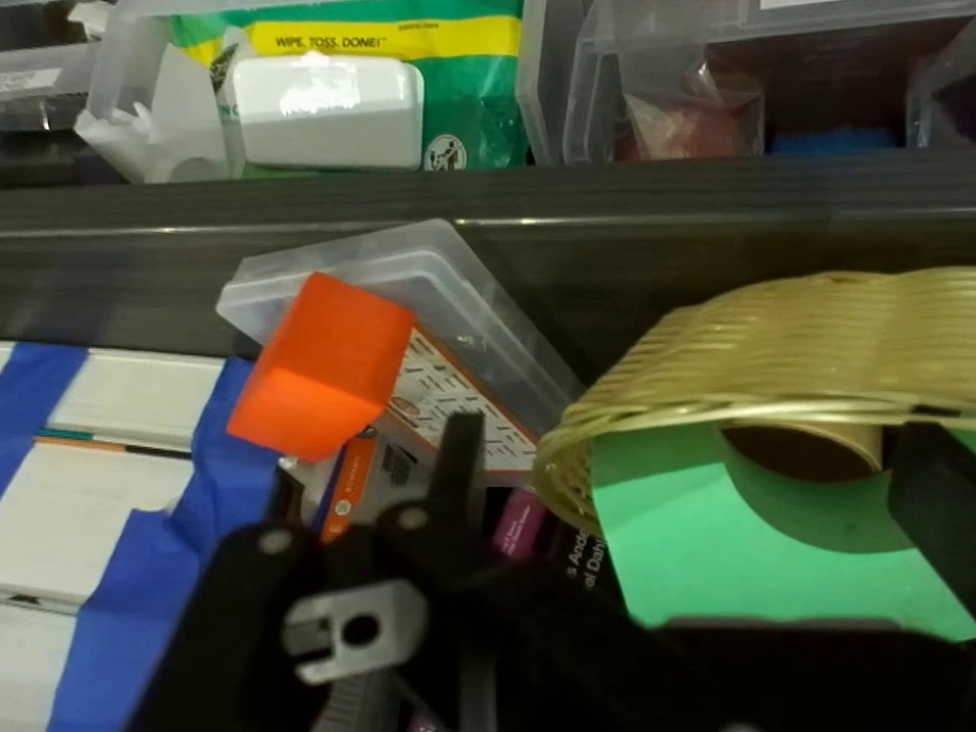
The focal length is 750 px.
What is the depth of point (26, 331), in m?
0.38
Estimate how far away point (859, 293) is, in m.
0.21
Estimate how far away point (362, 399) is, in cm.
22.7
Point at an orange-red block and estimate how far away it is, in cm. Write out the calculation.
Position in the image: (320, 386)
Edge pixels: (265, 347), (387, 402)
Size in pixels = sqrt((387 - 265)**2 + (402 - 347)**2) = 134 px
Physical size ~ 3.9 cm
Distance from the camera = focal length * physical size / size in pixels = 750 * 3.9 / 134 = 21.8 cm
